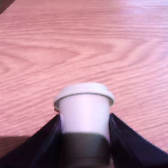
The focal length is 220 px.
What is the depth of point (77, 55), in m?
0.183
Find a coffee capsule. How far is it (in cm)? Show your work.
Pixel: (84, 114)
Edges: (81, 83), (92, 167)
Size in the image = sqrt((92 - 81)^2 + (167 - 83)^2) = 85 px
Real size: about 4.2 cm
Depth = focal length * real size / size in the image = 220 * 4.2 / 85 = 10.9 cm
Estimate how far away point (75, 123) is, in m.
0.113
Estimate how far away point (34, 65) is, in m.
0.170
